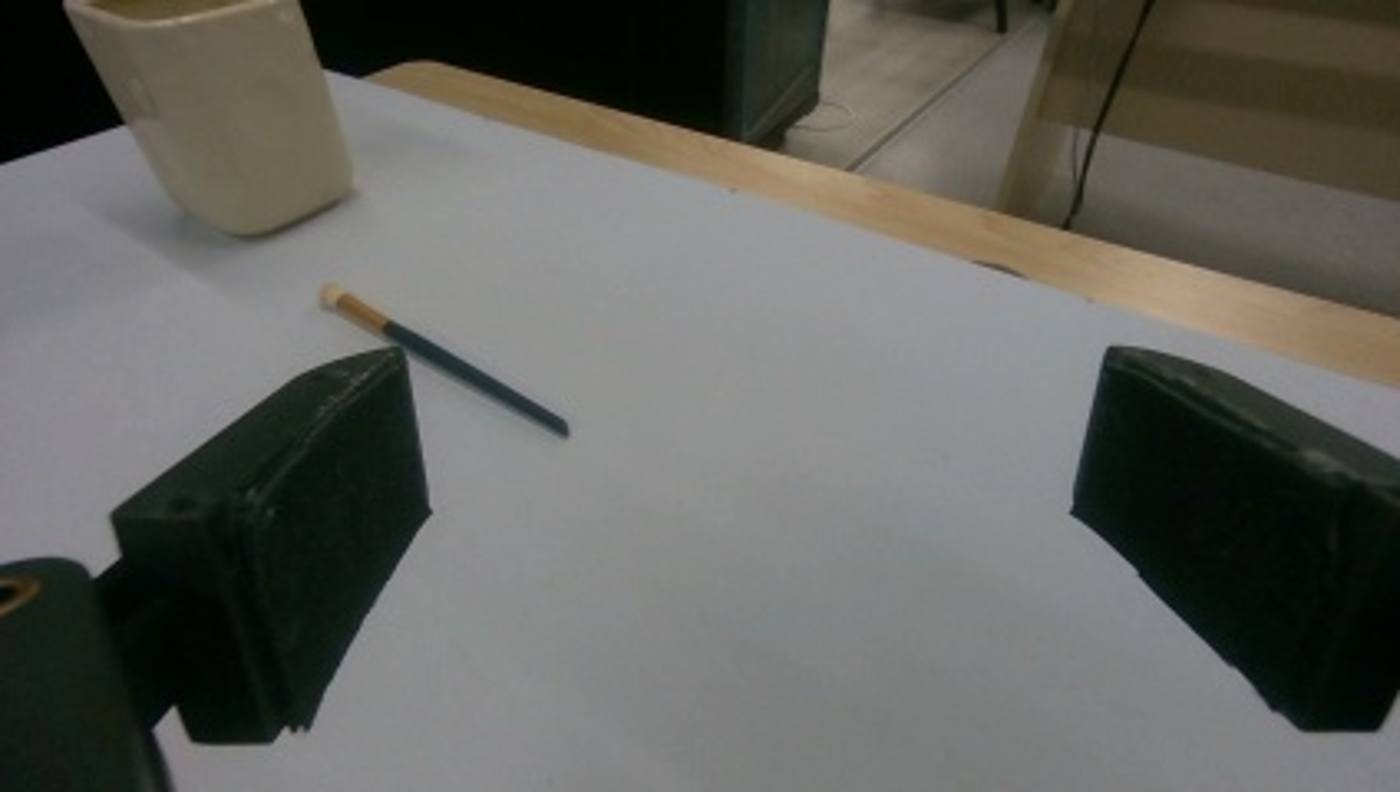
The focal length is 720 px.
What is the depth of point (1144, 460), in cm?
8.3
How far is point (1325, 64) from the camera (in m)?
1.13
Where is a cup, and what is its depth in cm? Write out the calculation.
Location: (206, 64)
Opposite edges: (132, 132), (314, 54)
Span in pixels = √((314 − 132)² + (132 − 54)²) = 198 px
Physical span ≈ 9.7 cm
Distance from the camera = focal length × physical span ÷ span in pixels = 720 × 9.7 ÷ 198 = 35.3 cm
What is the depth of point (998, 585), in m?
0.23
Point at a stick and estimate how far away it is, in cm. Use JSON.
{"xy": [338, 301], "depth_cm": 33.3}
